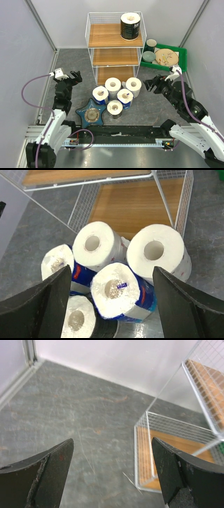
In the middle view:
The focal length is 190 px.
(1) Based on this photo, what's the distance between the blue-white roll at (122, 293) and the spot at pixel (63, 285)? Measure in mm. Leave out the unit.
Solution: 239
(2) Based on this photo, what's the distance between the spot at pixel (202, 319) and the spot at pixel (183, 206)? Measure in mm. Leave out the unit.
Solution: 421
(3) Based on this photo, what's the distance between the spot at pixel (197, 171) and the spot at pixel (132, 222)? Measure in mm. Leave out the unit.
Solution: 221
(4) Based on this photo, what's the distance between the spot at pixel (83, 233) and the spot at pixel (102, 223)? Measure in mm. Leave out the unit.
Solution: 54
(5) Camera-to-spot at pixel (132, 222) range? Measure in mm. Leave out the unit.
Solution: 522
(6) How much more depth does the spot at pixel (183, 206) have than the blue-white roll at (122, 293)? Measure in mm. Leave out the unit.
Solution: 88
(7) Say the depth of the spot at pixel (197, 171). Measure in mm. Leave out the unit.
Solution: 498
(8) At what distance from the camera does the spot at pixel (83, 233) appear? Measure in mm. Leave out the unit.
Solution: 453
